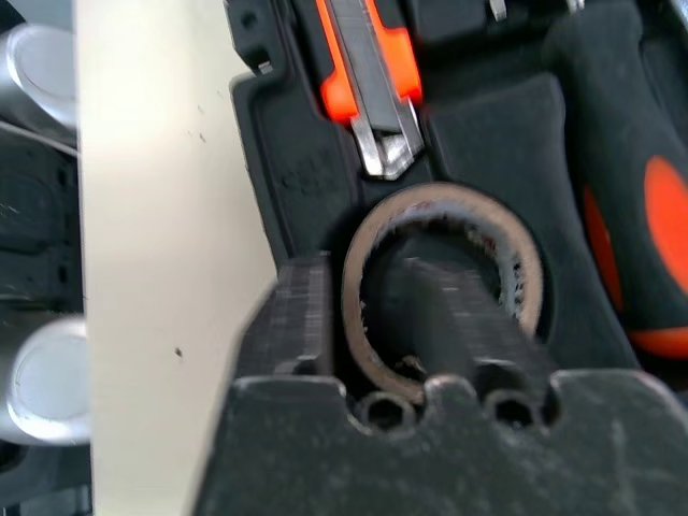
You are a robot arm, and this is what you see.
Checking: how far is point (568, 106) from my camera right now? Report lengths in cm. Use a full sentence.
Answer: Looking through the camera, point (568, 106) is about 11.5 cm away.
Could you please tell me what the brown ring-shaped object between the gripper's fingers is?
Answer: It looks like a roll of tape.
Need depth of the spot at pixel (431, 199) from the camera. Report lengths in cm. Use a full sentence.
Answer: From the viewpoint of this photo, the spot at pixel (431, 199) is 10.5 cm away.
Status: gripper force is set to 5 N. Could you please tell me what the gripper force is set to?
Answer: The gripper force is set to 5 N.
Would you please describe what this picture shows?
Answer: A dark gripper reaches over a brown roll of tape in a black moulded tray, with an orange-and-grey utility knife above it, a black-and-orange handle to the right, and a pale surface and silver round parts to the left.
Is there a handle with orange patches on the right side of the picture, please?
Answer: Yes, there is.
